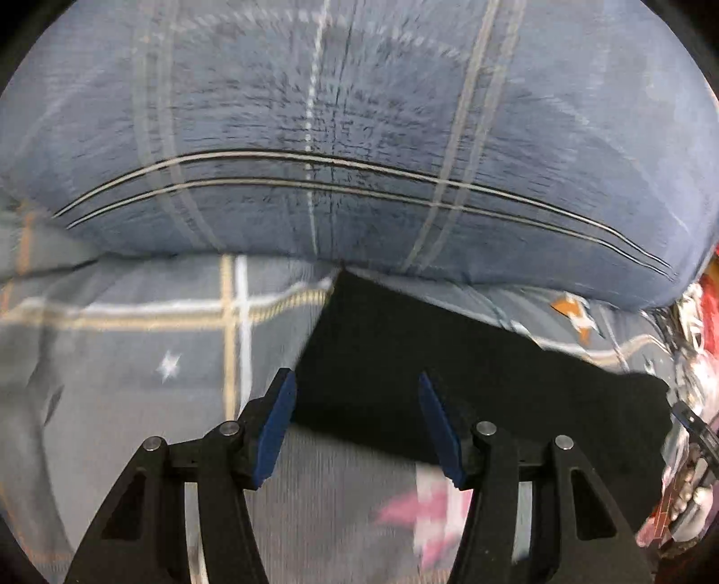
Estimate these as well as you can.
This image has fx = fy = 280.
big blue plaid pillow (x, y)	(337, 135)
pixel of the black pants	(450, 372)
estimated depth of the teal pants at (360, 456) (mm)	no teal pants in view
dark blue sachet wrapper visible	no
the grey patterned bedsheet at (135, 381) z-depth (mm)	125
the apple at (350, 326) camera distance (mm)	no apple visible
